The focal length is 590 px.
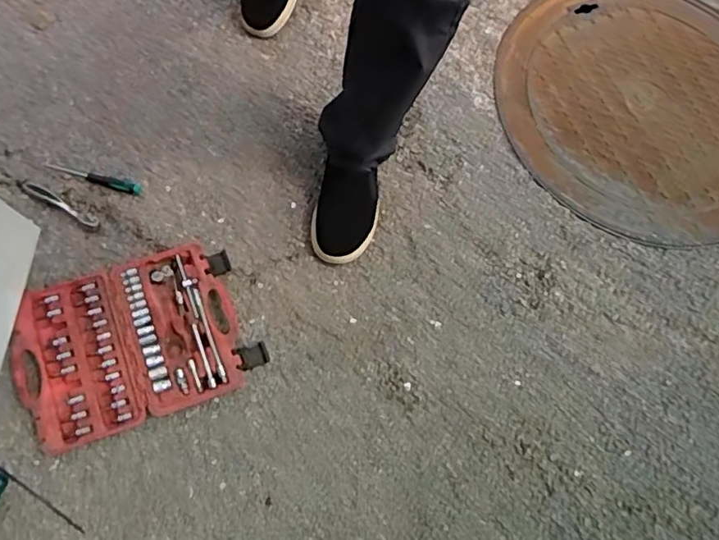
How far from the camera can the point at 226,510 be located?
82.8cm

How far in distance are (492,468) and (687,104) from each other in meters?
0.840

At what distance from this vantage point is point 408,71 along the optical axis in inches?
31.34

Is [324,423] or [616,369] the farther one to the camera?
[616,369]

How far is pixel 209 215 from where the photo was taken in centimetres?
99.8

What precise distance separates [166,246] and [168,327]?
0.153 m

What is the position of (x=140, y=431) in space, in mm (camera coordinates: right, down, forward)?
(-322, 237, 846)

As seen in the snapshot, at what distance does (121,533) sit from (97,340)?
27.5 cm

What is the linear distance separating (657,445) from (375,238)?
0.569m

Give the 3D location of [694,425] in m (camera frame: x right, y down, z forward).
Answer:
(0.555, 0.258, 1.008)

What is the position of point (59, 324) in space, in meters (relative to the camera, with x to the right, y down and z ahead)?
(-0.455, 0.083, 0.865)

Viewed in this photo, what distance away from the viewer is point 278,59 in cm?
114.0

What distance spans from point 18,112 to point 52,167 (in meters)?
0.130

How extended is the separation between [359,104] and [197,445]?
55.1cm

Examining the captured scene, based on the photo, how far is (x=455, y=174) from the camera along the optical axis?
110.7 cm

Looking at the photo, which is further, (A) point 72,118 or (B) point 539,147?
(B) point 539,147

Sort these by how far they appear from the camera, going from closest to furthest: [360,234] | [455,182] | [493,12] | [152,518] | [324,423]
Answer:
[152,518] < [324,423] < [360,234] < [455,182] < [493,12]

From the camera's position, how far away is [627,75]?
1.236m

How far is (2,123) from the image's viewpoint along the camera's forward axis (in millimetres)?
994

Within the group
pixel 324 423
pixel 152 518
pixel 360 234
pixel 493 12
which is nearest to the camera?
pixel 152 518

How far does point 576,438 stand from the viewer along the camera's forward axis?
960 millimetres

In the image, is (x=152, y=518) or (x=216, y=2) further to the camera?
(x=216, y=2)

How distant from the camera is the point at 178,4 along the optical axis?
3.790 feet
